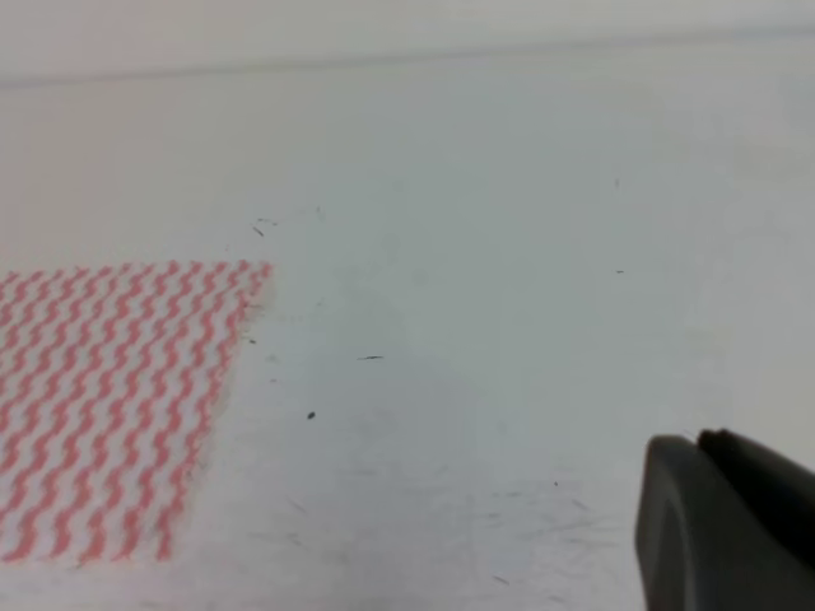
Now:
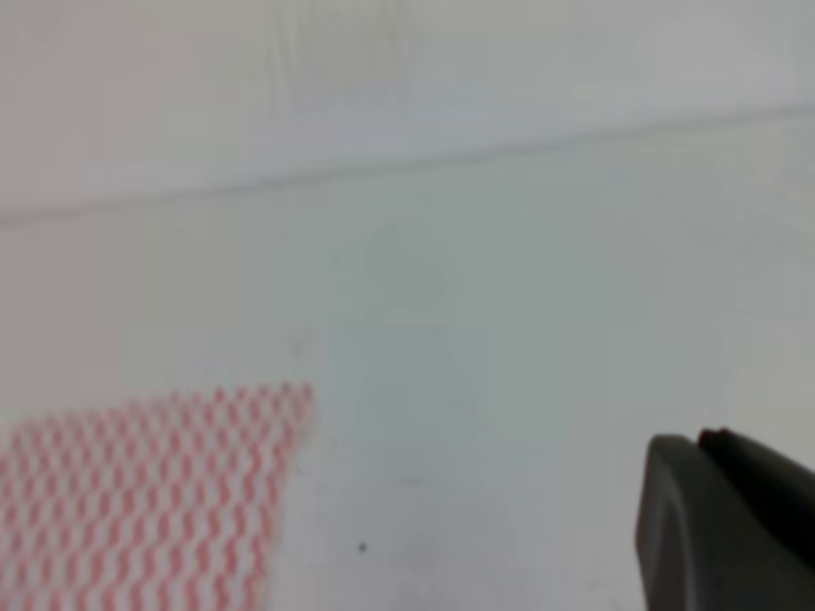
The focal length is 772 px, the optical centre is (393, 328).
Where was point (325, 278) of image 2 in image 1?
[292, 157]
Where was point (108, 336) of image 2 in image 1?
[61, 199]
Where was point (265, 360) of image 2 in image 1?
[224, 234]
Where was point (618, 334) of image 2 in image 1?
[585, 232]
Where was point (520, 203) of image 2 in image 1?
[499, 98]
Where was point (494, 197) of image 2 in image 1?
[473, 91]
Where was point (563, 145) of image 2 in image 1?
[549, 44]
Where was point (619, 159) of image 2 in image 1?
[604, 63]
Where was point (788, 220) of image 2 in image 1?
[766, 135]
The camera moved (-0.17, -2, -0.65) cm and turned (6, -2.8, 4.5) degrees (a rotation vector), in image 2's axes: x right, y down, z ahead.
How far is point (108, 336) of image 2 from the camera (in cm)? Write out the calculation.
In image 1: (61, 199)
Lens distortion: small
Without the rotation = (61, 199) rotated by (-6, 2.8, -4.5) degrees = (102, 307)
Disparity in y = 307 - 336 = -29 px
Pixels from centre = 307 - 328 = -21 px
Depth = (focal length × move down - pixels from centre × move ahead) / disparity = (772 × (-2) - (-21) × (-0.65)) / (-29) = (-1544 - 13.65) / (-29) = -1557.65 / (-29) = 53.7 cm
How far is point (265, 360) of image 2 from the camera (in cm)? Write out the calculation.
In image 1: (224, 234)
Lens distortion: small
Without the rotation = (224, 234) rotated by (-6, 2.8, -4.5) degrees = (261, 328)
Disparity in y = 328 - 360 = -32 px
Pixels from centre = 328 - 328 = 0 px
Depth = (focal length × move down - pixels from centre × move ahead) / disparity = (772 × (-2) - 0 × (-0.65)) / (-32) = (-1544 - 0) / (-32) = -1544 / (-32) = 48.2 cm
